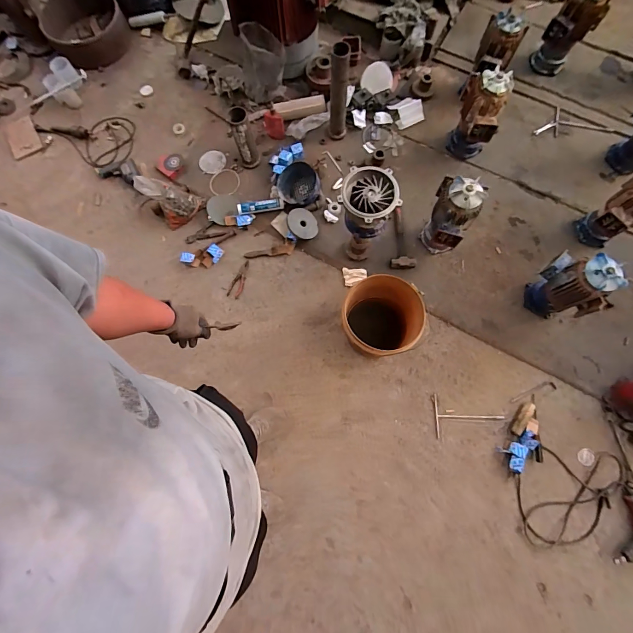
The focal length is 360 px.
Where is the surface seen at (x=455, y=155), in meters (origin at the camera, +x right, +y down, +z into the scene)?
(0.711, -0.824, 1.825)

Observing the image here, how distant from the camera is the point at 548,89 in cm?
191.7

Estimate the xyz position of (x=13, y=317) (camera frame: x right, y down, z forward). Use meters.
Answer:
(-0.206, 0.000, 0.242)

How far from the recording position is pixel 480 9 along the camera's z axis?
2082 mm

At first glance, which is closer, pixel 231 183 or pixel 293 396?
pixel 293 396

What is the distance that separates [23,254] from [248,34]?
1.958 metres

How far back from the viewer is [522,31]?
62.01 inches

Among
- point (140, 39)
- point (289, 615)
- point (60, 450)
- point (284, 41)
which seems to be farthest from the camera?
point (140, 39)

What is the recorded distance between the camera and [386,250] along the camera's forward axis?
5.621 feet

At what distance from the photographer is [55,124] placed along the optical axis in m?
2.024

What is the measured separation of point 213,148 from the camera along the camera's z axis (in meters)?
1.891

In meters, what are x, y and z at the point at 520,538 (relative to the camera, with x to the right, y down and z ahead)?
(0.849, 0.922, 1.481)

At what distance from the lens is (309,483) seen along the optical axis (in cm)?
151.8

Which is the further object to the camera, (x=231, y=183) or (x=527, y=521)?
(x=231, y=183)

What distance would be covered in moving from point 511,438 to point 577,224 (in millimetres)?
1076

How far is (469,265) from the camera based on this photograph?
1.738 metres

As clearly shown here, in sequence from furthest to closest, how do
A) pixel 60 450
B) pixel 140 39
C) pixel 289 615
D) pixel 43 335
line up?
pixel 140 39
pixel 289 615
pixel 43 335
pixel 60 450

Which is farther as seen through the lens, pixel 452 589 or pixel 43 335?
pixel 452 589

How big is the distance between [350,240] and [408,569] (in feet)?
4.602

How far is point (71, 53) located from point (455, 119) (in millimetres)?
2243

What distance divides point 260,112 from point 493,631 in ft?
8.553

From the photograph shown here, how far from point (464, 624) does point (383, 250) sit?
5.137ft

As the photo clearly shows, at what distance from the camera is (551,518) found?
150.4 centimetres
